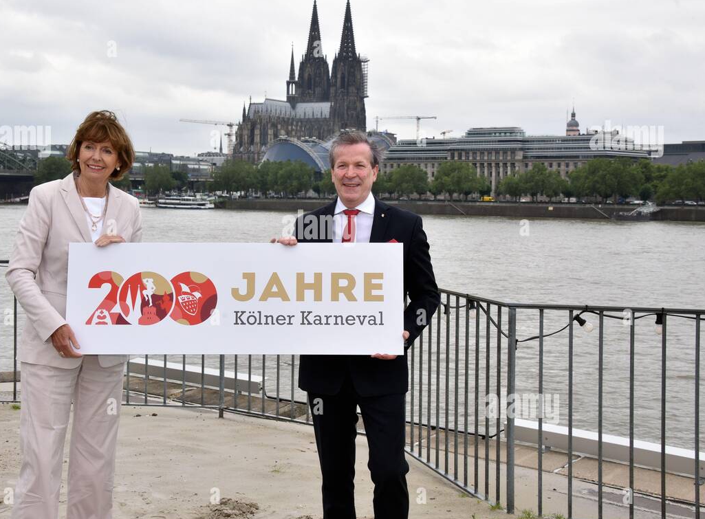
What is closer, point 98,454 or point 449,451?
point 98,454

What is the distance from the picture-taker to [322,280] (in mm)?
3777

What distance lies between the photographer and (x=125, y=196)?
370 centimetres

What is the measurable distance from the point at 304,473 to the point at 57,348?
238 cm

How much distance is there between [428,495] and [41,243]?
278cm

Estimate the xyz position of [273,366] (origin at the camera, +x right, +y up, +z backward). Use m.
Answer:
(-1.29, -1.74, -14.19)

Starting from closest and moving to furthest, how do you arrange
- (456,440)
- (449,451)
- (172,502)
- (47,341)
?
(47,341)
(172,502)
(456,440)
(449,451)

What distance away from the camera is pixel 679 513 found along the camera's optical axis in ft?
17.6

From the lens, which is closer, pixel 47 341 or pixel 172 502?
pixel 47 341

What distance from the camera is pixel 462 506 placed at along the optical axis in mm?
4834

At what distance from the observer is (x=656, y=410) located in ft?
40.3

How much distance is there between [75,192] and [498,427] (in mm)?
2656

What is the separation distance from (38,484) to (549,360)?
13577mm

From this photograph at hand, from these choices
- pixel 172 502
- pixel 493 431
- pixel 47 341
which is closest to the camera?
pixel 47 341

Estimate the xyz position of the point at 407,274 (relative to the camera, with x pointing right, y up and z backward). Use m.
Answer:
(0.23, -0.06, -3.71)

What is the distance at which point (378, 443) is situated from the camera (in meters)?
3.37

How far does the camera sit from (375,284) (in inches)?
146

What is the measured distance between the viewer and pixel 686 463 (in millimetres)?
6460

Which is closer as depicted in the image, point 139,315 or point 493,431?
point 139,315

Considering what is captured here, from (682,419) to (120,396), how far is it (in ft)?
32.1

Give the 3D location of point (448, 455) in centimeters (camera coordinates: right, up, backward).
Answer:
(69, -140, -626)

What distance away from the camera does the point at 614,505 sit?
540cm

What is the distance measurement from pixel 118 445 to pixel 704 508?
3.78m
